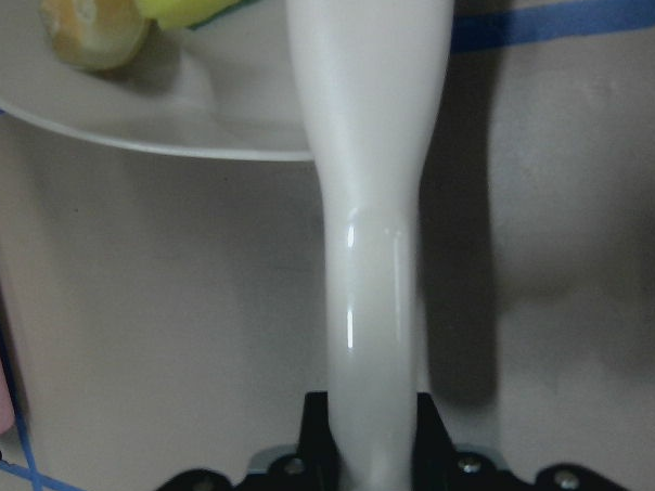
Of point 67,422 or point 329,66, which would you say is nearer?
point 329,66

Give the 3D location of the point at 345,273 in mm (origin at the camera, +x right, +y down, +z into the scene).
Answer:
(4, 7, 127)

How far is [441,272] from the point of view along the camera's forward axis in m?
0.176

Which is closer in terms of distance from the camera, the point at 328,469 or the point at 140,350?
the point at 328,469

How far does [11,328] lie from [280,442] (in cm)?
18.6

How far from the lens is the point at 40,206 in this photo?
26.0 cm

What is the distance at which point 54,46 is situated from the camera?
17.9 centimetres

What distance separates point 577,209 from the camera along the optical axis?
0.499 ft

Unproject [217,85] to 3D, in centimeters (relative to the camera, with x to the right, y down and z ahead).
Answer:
(-4.1, -6.0, 18.9)

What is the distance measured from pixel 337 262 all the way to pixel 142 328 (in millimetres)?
158

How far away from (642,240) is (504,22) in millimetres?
76

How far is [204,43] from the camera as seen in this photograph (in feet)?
0.617

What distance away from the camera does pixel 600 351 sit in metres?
0.160

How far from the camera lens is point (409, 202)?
126 millimetres

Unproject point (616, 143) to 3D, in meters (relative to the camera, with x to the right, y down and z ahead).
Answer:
(0.083, -0.029, 0.143)

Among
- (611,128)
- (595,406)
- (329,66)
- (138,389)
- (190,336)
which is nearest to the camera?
(329,66)

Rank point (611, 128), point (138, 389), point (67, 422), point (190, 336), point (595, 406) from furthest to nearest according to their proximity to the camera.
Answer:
point (67, 422)
point (138, 389)
point (190, 336)
point (595, 406)
point (611, 128)

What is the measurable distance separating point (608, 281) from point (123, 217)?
201 mm

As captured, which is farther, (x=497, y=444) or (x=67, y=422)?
(x=67, y=422)

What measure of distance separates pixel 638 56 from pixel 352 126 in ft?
0.273

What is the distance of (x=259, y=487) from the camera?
0.357 feet

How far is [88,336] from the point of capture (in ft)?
0.885

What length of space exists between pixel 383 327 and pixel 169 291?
0.459 ft
